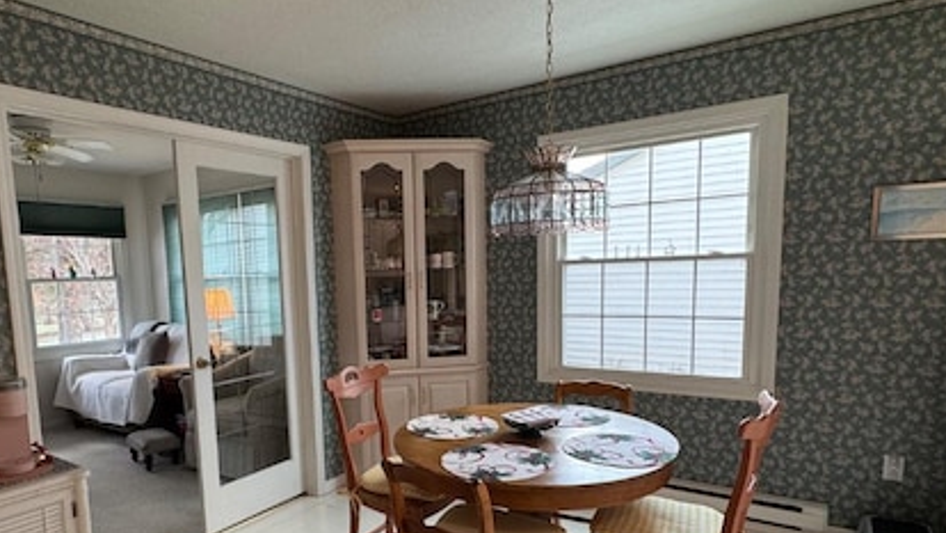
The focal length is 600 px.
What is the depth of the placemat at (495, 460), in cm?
212.7
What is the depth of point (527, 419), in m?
2.504
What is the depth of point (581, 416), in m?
2.705
